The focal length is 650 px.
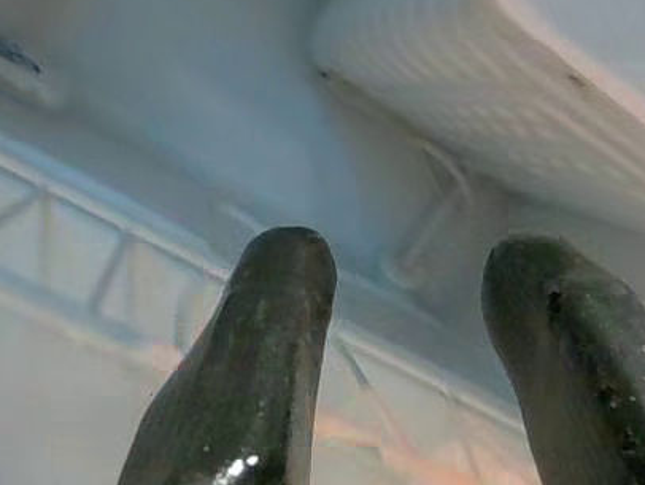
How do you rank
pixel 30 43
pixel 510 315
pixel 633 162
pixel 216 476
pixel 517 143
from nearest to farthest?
pixel 216 476 → pixel 510 315 → pixel 633 162 → pixel 517 143 → pixel 30 43

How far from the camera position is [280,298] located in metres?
0.07

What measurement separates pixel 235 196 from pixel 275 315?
32.3 centimetres

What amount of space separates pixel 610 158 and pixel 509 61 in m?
0.06

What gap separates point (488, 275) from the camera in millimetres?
99

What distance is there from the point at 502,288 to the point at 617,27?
9.4cm

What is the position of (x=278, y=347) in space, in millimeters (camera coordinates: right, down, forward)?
(-4, 11, 68)

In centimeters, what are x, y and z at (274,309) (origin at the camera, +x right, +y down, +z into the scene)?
(-0.5, 0.7, 7.2)

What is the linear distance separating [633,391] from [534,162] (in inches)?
9.28

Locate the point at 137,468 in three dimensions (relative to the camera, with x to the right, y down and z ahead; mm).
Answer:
(-17, 21, 60)

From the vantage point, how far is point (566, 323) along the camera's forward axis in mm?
72

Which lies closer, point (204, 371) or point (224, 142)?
point (204, 371)

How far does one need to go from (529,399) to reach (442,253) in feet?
1.09

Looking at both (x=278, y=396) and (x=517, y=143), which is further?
(x=517, y=143)

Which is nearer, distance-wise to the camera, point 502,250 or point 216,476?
point 216,476

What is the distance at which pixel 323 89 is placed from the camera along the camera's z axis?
391 millimetres

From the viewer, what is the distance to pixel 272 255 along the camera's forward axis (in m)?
0.09

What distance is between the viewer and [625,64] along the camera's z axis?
0.16m

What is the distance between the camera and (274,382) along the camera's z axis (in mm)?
64

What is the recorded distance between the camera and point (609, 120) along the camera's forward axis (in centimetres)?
17.7

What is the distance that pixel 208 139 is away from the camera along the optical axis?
1.264 ft

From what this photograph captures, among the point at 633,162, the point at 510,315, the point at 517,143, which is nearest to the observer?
the point at 510,315

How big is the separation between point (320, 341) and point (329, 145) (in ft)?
1.08
